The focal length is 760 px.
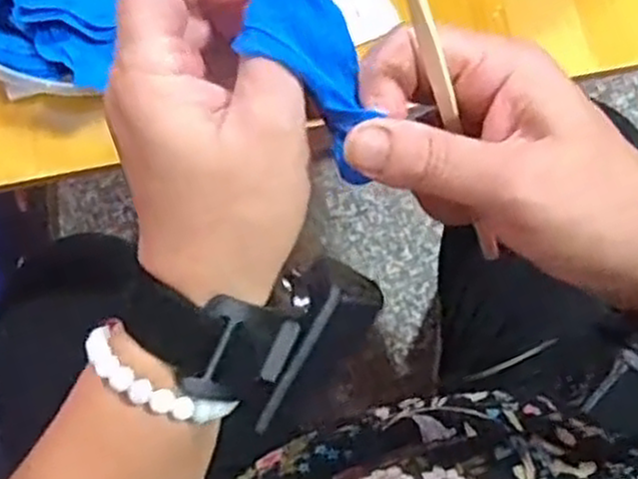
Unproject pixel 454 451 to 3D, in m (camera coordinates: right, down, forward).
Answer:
(0.062, 0.094, 0.353)

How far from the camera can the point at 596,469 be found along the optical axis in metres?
0.33

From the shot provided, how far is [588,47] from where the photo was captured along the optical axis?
0.47 m

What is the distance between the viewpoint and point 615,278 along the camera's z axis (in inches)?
10.16

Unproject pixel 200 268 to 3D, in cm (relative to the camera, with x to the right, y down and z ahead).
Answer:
(-3.9, 0.8, 25.7)

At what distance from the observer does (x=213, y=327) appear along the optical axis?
0.846 ft

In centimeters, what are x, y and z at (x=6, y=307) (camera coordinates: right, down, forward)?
(-21.8, 4.5, 55.3)

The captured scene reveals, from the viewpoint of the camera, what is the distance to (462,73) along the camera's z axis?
10.13 inches

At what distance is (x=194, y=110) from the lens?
25.1 cm

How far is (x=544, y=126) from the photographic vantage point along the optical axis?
0.24m

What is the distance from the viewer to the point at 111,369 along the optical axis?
0.26m

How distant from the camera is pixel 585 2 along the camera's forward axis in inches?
18.68
